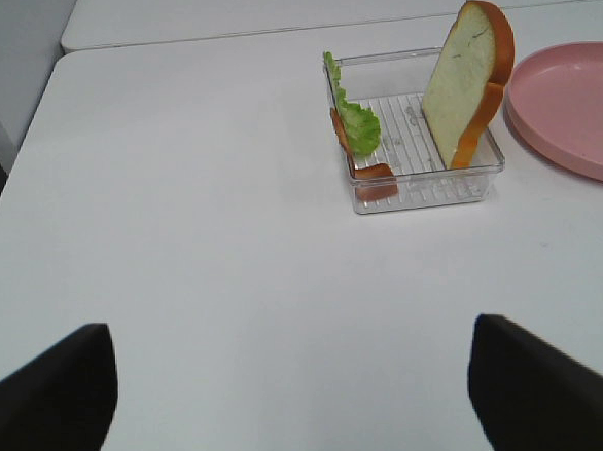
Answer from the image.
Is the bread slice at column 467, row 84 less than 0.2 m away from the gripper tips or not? No.
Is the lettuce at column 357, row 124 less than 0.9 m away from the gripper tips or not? Yes.
